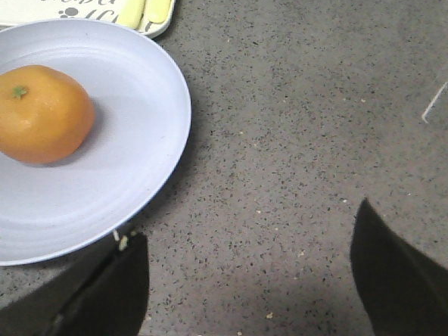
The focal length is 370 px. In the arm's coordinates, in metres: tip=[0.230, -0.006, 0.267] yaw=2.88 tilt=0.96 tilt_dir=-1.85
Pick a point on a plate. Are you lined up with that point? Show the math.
Plate: at (144, 146)
Going straight down, the gripper lands at: (244, 328)
Offset right in the image ≈ -0.080 m
Offset up in the image ≈ 0.136 m
Image right, in the arm's axes = (cos(yaw), sin(yaw)) = (cos(2.88), sin(2.88)) = (-0.966, 0.259)
Image up, in the arm's axes = (-sin(yaw), cos(yaw)) = (-0.259, -0.966)
Move = offset right × image right + offset up × image up = -0.080 × (-0.966, 0.259) + 0.136 × (-0.259, -0.966) = (0.042, -0.152) m
Target = tip + move = (0.230, -0.006) + (0.042, -0.152) = (0.272, -0.158) m
Length of the move = √(0.042² + (-0.152)²) = 0.158 m
Lined up (within 0.02 m)? 0.158 ≥ 0.02, so no
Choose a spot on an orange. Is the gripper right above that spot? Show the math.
Orange: at (41, 114)
Going straight down, the gripper lands at: (244, 328)
Offset right in the image ≈ -0.138 m
Offset up in the image ≈ 0.127 m
Image right, in the arm's axes = (cos(yaw), sin(yaw)) = (cos(2.88), sin(2.88)) = (-0.966, 0.259)
Image up, in the arm's axes = (-sin(yaw), cos(yaw)) = (-0.259, -0.966)
Move = offset right × image right + offset up × image up = -0.138 × (-0.966, 0.259) + 0.127 × (-0.259, -0.966) = (0.100, -0.158) m
Target = tip + move = (0.230, -0.006) + (0.100, -0.158) = (0.330, -0.164) m
Length of the move = √(0.100² + (-0.158)²) = 0.187 m
Lined up (within 0.02 m)? 0.187 ≥ 0.02, so no
